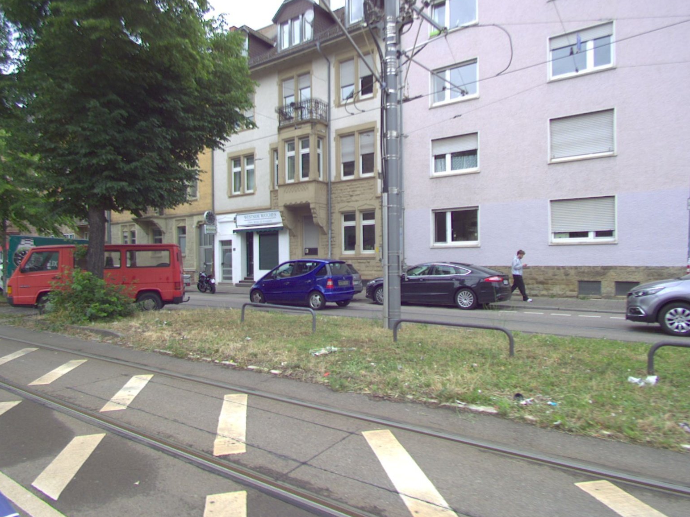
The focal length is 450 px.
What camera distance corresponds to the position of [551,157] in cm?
1648

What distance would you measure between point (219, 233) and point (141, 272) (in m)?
14.3

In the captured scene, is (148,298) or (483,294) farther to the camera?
(483,294)

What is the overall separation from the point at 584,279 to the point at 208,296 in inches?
607

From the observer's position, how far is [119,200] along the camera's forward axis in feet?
34.5

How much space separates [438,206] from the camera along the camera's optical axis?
1879 centimetres

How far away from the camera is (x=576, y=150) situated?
1607cm

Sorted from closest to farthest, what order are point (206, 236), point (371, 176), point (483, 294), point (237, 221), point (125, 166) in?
point (125, 166) → point (483, 294) → point (371, 176) → point (237, 221) → point (206, 236)

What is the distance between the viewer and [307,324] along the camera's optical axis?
946cm

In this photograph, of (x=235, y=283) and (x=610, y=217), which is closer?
(x=610, y=217)

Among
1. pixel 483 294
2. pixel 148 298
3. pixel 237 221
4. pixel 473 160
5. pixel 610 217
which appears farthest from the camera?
pixel 237 221

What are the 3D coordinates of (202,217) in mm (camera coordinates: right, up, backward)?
(-8750, 2419, -27038)

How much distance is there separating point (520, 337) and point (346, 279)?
6013 mm

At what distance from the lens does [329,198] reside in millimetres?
21605

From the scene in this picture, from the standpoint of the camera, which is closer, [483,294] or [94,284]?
[94,284]

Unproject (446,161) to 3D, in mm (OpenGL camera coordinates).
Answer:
(4221, 3928, -18672)

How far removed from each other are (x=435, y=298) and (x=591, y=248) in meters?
6.08

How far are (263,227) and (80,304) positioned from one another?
14389 millimetres

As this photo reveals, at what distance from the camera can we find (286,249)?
23228 mm

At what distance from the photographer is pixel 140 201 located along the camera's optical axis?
10.7 m

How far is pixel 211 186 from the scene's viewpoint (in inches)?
1047

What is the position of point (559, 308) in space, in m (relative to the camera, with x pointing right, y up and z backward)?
(6.60, -1.51, -13.99)

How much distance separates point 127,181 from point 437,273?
30.9 ft
